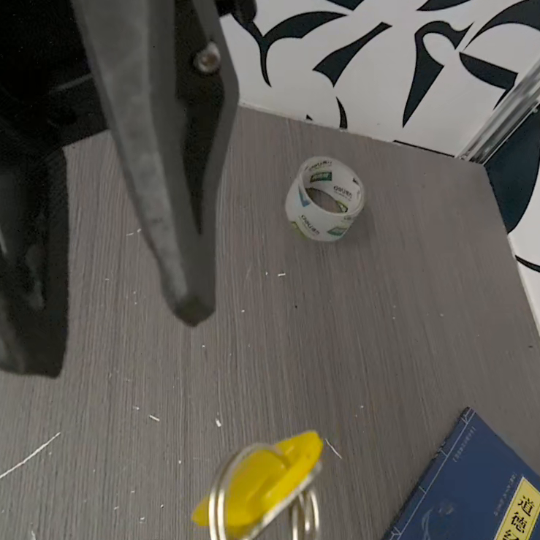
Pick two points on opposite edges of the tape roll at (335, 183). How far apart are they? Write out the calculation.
True size ≈ 10.4 cm
Opposite edges: (304, 236), (344, 164)
Size in pixels = √((344 − 304)² + (236 − 164)²) = 82 px
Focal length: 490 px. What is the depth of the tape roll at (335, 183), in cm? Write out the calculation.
Depth = focal length × true size / size in pixels = 490 × 10.4 / 82 = 62.1 cm
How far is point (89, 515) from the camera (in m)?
0.383
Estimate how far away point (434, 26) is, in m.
0.671
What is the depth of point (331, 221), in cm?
57.6
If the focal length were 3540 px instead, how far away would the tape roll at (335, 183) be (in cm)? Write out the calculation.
Depth = focal length × true size / size in pixels = 3540 × 10.4 / 82 = 449.0 cm
